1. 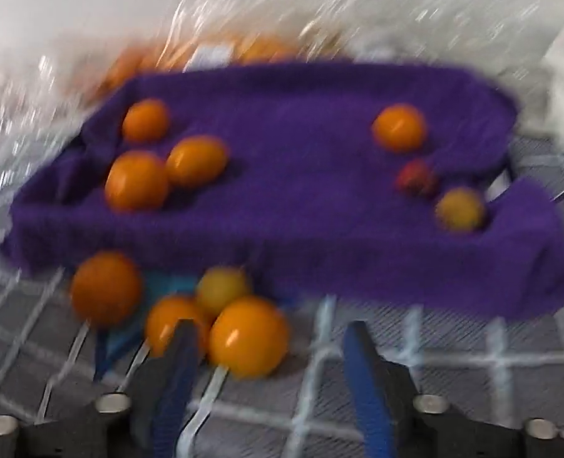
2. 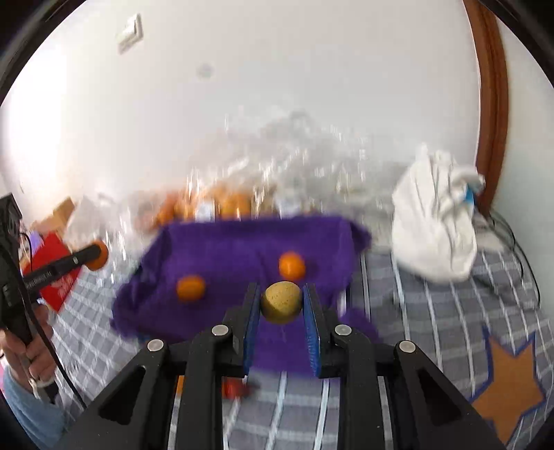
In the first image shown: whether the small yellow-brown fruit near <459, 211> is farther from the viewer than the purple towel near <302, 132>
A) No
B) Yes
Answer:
A
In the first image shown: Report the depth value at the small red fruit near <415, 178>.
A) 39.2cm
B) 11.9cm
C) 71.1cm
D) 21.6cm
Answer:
D
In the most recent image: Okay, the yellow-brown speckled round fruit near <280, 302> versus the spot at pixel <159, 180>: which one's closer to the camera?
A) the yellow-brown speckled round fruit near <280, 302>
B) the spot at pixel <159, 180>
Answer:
A
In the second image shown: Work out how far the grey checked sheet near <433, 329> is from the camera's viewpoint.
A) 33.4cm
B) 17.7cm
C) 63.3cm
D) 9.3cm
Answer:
B
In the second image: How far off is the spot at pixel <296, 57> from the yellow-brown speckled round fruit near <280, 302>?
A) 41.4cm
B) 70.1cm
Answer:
A
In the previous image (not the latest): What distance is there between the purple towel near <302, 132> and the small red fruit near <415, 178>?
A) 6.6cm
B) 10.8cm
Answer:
B
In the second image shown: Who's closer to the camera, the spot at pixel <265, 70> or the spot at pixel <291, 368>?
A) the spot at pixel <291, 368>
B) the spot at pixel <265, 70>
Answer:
A
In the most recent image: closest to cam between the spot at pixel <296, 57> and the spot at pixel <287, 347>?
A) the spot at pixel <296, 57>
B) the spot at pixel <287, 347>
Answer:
B
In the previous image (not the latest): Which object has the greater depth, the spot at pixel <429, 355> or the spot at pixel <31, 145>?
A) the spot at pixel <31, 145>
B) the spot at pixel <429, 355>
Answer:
A
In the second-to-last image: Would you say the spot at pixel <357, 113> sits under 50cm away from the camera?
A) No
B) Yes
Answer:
B
